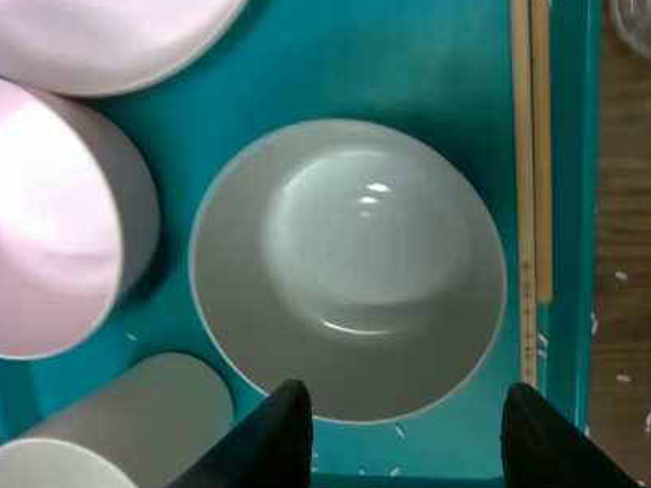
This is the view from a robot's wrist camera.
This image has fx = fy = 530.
Camera view: the teal tray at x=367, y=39 left or right of the gripper?
Left, as far as I can tell.
distance left right from fingers to the bowl at x=349, y=260?
Looks like 26 mm to the left.
Would the gripper still be short of the bowl at x=349, y=260 after advancing 200 mm in the direction it points? (yes/no)
no
Along the tool's pointing axis, how far past the tip is the teal tray?
158 mm or so.
